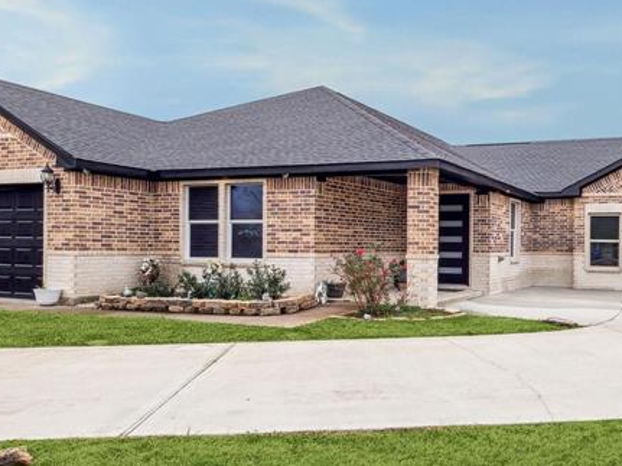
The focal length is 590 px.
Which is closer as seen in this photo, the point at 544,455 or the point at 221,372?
the point at 544,455

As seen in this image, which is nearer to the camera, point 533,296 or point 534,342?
point 534,342

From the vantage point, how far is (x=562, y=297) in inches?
617

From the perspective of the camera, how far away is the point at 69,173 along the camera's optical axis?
16236 mm

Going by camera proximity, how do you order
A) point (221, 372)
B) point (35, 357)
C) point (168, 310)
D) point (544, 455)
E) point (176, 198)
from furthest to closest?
1. point (176, 198)
2. point (168, 310)
3. point (35, 357)
4. point (221, 372)
5. point (544, 455)

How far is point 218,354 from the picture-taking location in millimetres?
8939

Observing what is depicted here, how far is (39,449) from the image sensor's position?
5165 mm

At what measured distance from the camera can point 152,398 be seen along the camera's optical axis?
6544 mm

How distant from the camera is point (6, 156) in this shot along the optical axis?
17.7 metres

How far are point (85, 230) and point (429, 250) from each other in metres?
8.34

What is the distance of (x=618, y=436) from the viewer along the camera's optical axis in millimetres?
4362

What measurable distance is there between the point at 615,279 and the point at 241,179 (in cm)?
1204

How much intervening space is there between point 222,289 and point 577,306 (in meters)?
8.44

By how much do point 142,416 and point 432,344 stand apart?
451 cm

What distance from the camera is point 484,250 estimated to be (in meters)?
16.7

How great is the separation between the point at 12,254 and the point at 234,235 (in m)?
5.75

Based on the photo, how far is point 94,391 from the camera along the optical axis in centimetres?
701

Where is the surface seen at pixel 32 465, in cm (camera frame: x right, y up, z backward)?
(-186, -166, -484)

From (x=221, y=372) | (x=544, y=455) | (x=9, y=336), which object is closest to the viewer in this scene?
(x=544, y=455)

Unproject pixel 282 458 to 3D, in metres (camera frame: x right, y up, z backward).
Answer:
(-0.16, -1.66, -4.53)

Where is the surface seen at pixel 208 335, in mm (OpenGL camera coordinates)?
(-1563, -1747, -10759)

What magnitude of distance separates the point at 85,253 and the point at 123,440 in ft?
38.4

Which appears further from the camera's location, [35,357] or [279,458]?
[35,357]
